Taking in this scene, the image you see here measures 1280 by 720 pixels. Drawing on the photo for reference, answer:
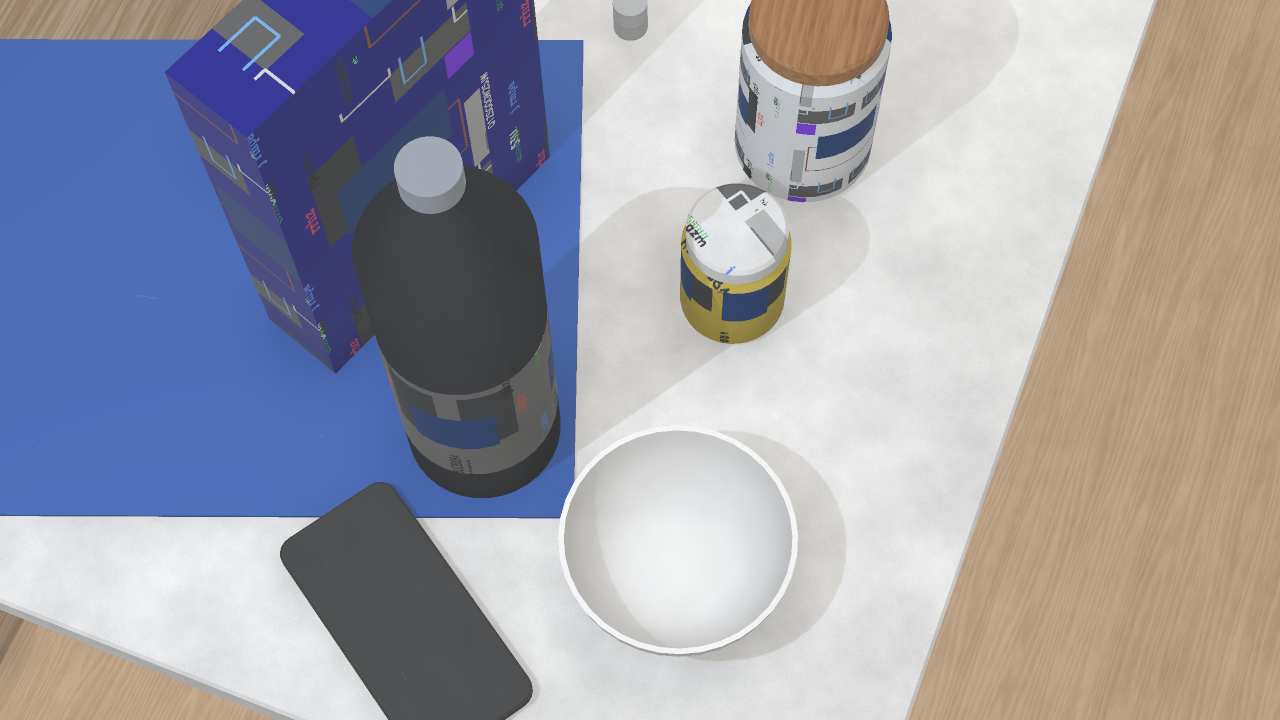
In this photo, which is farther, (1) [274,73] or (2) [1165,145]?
(2) [1165,145]

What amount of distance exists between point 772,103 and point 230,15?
320 millimetres

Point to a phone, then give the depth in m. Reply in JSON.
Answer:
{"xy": [403, 613], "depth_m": 1.131}

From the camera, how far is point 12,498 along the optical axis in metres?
1.17

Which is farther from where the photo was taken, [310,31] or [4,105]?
[4,105]

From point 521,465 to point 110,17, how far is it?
2.880ft

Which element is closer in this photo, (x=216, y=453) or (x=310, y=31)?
(x=310, y=31)

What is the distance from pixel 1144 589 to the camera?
2.10 m

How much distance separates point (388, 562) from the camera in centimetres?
114.3

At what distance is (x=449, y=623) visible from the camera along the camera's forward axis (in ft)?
3.70

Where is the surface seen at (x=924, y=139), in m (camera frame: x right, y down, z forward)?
(0.173, -0.134, 1.257)

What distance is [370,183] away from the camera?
1.07m

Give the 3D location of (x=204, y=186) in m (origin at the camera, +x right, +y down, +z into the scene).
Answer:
(-0.263, -0.105, 1.246)

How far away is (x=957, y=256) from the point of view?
1.23 metres

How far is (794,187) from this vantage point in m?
1.22

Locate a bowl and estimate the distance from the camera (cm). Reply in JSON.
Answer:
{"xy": [678, 540], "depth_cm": 115.3}

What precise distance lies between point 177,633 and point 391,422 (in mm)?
168

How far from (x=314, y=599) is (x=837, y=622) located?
11.36 inches

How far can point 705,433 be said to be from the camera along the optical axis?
1124mm
